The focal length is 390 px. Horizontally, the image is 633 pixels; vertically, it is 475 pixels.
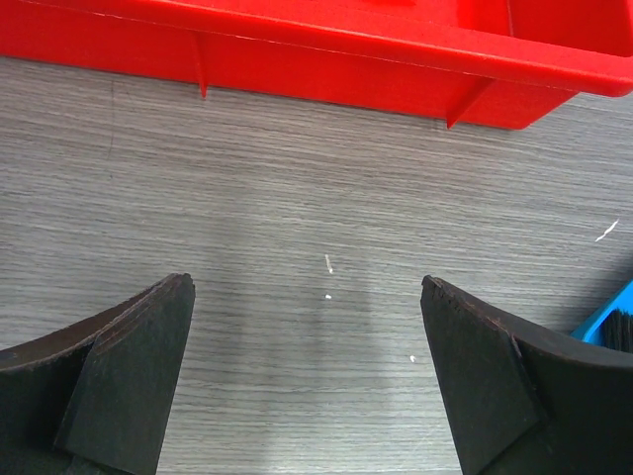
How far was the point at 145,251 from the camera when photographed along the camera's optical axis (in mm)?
197

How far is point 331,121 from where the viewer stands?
23.4cm

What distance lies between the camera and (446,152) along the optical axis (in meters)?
0.243

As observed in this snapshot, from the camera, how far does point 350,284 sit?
0.211m

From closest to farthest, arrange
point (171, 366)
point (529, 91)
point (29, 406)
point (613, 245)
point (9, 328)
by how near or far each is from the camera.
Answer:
point (29, 406), point (171, 366), point (9, 328), point (529, 91), point (613, 245)

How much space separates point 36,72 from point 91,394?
8.31 inches

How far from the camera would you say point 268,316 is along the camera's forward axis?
0.199 metres

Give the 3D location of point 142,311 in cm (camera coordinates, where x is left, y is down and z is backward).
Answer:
(4.7, 1.9, -10.5)

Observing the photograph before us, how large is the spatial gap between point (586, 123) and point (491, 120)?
0.085 m

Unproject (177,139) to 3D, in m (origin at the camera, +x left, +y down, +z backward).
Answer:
(0.078, -0.056, -0.215)

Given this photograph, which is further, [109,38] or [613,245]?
[613,245]

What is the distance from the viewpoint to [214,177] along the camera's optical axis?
0.213 m

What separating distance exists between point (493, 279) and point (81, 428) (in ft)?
0.694

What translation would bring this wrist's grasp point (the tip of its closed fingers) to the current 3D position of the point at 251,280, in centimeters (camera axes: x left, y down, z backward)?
(3.1, 0.3, -5.3)

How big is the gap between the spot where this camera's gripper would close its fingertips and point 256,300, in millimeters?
59

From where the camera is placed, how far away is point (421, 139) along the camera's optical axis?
242mm

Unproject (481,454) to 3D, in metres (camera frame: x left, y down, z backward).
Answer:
(-0.043, 0.056, -0.100)

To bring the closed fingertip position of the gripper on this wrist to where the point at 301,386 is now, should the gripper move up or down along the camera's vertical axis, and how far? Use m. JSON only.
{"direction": "down", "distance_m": 0.055}

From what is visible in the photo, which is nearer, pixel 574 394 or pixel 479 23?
pixel 574 394

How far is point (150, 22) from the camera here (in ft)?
0.508

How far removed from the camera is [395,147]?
0.237 metres

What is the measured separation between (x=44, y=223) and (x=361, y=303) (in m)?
0.167

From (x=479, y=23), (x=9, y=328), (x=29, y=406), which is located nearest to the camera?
(x=29, y=406)

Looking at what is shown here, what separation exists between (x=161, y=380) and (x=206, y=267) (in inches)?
3.48

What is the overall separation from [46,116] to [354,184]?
0.171 m

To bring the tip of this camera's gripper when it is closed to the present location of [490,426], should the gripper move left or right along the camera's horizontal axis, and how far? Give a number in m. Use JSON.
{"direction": "right", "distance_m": 0.046}

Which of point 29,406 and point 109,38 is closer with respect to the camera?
point 29,406
